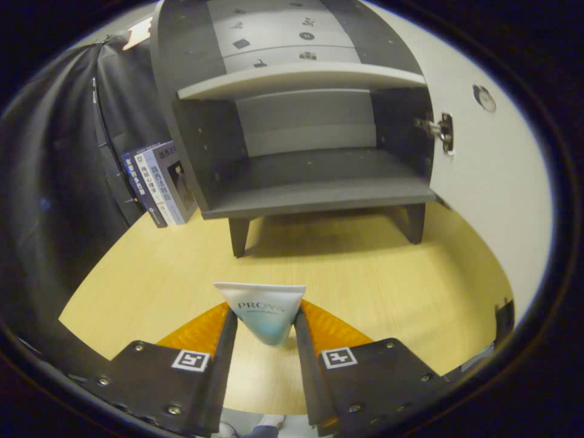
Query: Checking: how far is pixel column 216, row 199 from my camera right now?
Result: 30.8 cm
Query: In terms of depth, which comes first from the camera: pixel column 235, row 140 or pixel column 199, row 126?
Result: pixel column 199, row 126
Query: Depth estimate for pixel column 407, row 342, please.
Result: 17.9 cm
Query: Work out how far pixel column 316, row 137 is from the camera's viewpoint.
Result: 47.2 cm
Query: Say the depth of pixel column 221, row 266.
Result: 35.2 cm
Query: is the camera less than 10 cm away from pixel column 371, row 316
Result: nope
